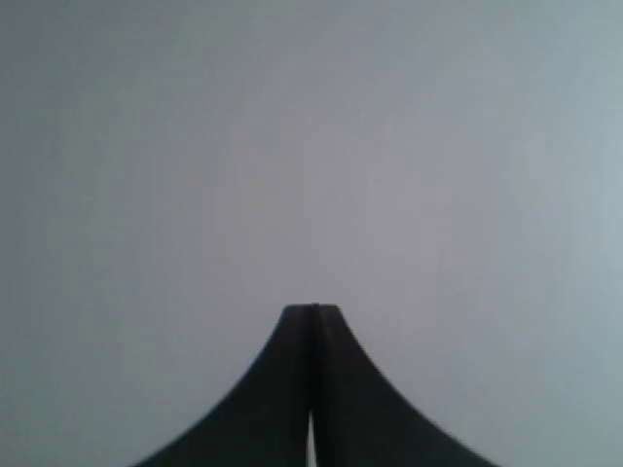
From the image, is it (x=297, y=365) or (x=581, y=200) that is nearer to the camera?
(x=297, y=365)

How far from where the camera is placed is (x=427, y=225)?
15.84 inches

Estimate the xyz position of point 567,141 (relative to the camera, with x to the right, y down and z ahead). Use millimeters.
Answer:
(211, -58, 398)

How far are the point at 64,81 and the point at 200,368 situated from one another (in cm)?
28.2

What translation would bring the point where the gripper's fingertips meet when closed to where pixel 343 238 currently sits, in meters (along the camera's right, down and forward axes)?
(0.027, -0.009, 0.288)

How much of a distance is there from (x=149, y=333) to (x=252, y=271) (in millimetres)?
105

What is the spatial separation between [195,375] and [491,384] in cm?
24.6

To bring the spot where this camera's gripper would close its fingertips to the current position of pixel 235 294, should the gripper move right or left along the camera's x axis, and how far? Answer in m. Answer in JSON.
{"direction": "left", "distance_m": 0.066}

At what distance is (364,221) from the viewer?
40.7 cm

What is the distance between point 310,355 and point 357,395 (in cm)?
2.0

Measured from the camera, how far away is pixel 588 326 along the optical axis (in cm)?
38.7

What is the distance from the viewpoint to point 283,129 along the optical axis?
1.367ft

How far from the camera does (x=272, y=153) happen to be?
41.7 centimetres

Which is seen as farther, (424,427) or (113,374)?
(113,374)

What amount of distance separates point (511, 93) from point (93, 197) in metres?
0.370

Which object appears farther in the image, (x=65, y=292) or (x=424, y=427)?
(x=65, y=292)

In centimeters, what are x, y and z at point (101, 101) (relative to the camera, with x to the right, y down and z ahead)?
(-18.5, -9.8, 43.1)

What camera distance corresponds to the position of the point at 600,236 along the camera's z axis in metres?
0.391

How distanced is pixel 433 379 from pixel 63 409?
31.9 centimetres

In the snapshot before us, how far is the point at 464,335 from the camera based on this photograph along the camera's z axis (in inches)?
15.54

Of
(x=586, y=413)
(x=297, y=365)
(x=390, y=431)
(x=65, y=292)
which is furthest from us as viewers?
(x=65, y=292)

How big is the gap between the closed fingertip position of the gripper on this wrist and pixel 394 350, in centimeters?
29.9

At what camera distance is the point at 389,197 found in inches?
16.00

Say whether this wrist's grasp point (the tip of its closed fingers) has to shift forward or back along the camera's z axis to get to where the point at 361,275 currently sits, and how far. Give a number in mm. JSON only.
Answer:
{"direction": "forward", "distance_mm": 285}

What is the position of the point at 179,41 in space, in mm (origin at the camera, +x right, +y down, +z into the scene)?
(-115, -151, 428)

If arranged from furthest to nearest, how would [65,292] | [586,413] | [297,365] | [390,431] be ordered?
[65,292], [586,413], [297,365], [390,431]

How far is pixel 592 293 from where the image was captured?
38.9 cm
